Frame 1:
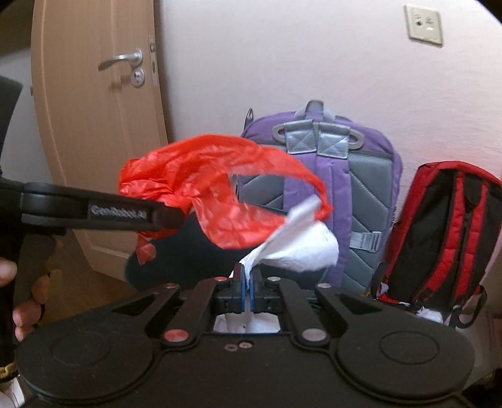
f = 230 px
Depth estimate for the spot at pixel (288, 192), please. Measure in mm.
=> 387 millimeters
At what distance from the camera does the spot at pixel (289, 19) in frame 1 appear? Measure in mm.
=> 397 millimeters
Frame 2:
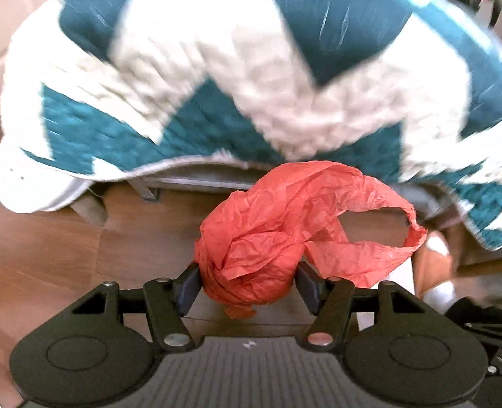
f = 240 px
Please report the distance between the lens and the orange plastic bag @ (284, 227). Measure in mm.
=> 139 millimeters
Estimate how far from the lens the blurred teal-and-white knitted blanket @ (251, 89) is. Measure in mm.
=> 152 millimeters
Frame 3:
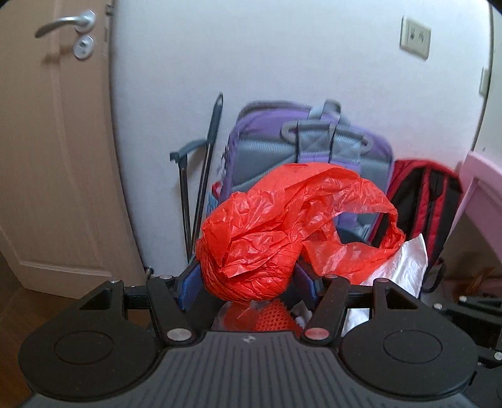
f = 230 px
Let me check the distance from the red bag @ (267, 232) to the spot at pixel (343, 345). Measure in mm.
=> 81 millimeters
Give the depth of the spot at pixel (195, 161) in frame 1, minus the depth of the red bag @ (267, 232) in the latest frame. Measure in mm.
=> 74 millimeters
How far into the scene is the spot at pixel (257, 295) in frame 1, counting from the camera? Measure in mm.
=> 94 millimeters
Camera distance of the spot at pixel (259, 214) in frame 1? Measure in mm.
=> 203 millimeters
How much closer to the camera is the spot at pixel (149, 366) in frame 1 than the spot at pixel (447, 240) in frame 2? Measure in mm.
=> 442 millimeters
